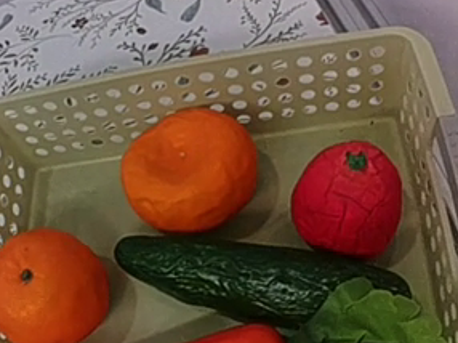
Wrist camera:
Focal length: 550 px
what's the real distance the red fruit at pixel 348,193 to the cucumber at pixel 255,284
Approx. 0.069 m.
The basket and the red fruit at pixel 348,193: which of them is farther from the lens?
The basket.
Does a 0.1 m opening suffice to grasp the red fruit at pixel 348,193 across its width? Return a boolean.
True
